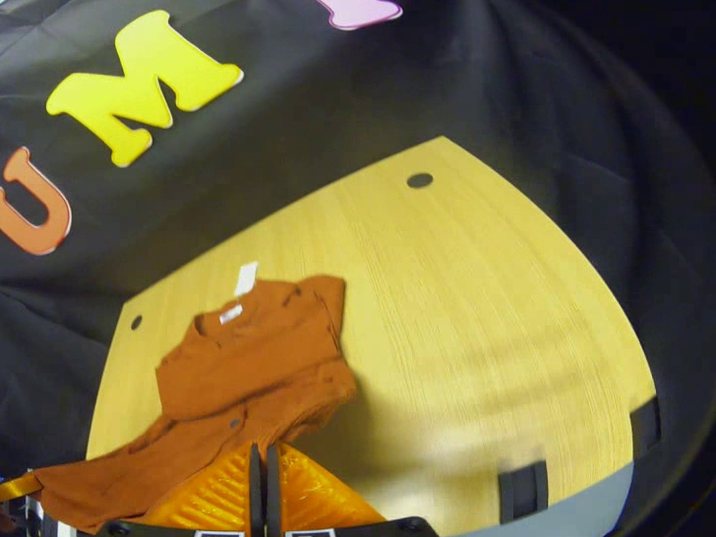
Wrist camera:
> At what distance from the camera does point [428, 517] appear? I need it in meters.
0.275 meters
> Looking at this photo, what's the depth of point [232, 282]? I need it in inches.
28.1 inches
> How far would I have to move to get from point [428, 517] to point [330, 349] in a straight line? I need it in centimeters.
32.5 centimeters
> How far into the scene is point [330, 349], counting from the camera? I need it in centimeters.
47.8 centimeters
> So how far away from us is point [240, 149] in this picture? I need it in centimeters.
59.6 centimeters
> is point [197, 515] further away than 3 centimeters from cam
yes
